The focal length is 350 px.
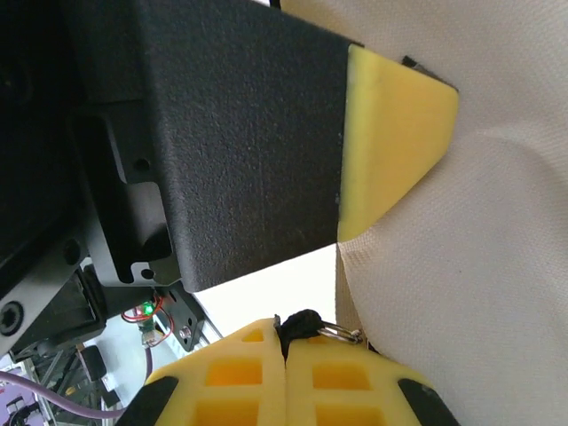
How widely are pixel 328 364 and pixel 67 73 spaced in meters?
0.075

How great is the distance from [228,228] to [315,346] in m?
0.033

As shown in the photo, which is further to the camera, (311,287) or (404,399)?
(311,287)

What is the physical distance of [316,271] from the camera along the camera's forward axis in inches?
8.54

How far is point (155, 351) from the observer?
1.552ft

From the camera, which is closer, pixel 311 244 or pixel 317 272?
pixel 311 244

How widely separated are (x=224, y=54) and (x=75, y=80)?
0.033 metres

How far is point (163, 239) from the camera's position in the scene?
8.6 centimetres

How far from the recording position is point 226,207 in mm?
62

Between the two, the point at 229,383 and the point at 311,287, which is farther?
the point at 311,287

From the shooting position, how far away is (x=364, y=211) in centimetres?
7.2

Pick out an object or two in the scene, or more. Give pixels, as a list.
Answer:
- metal ring [342, 334]

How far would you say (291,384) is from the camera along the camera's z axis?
6.1 cm

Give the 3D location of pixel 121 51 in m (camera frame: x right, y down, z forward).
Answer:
(-0.028, -0.028, 0.061)

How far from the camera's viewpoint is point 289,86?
0.185 ft

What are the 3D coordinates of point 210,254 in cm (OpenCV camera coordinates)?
(-1.3, 0.8, 6.5)

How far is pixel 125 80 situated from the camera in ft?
0.206

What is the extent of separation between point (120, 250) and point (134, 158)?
2.6cm
